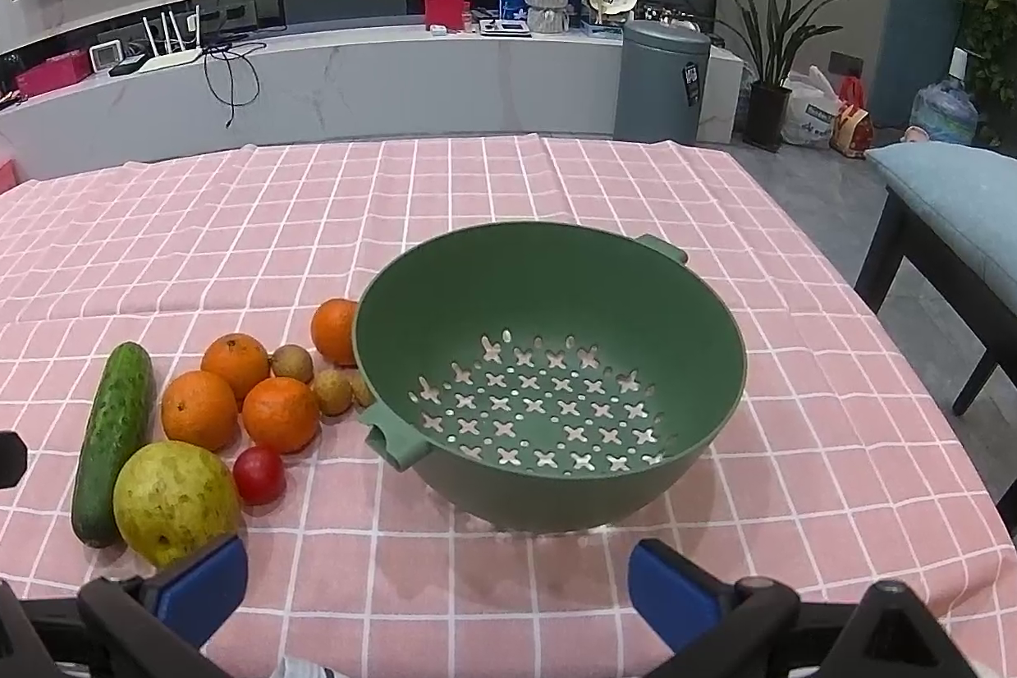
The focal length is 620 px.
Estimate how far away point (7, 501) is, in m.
0.316
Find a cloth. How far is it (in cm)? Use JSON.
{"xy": [839, 479], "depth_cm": 32.0}
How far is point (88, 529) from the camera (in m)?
0.276
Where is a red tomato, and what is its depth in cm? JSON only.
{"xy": [259, 472], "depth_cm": 31.3}
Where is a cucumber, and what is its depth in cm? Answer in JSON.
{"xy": [122, 401], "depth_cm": 33.0}
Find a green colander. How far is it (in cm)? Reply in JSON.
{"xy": [552, 372], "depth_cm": 39.1}
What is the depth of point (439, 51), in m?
1.582
